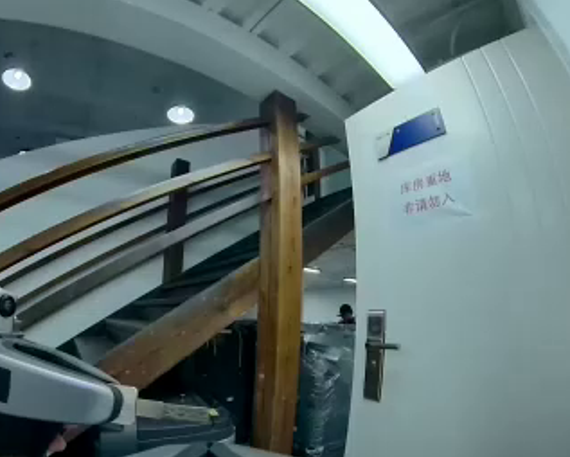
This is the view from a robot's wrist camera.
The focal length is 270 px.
Prompt: depth check: the spot at pixel [141, 294] vs the spot at pixel [277, 168], which is farther
Options: the spot at pixel [141, 294] | the spot at pixel [277, 168]
Response: the spot at pixel [141, 294]

Prompt: Tell me how far into the scene the spot at pixel [396, 265] sits, measured from the camera.
Options: 1.01 m | 0.49 m
Response: 1.01 m

Prompt: How much distance separates the camera from the spot at pixel [47, 250]?
Options: 1.69 m | 3.02 m
Response: 1.69 m

Prompt: What's the distance to the spot at pixel [432, 425] from the camera position?
Options: 1.04 m | 0.71 m
Response: 0.71 m

Prompt: How far is the spot at pixel [26, 186] from me, looking through this camera?
Options: 0.35 m | 0.67 m
Response: 0.67 m

Prompt: If I drew a straight line from the spot at pixel [277, 168] to the spot at pixel [432, 425], how long would it be?
Options: 1.28 m | 0.87 m
Response: 1.28 m

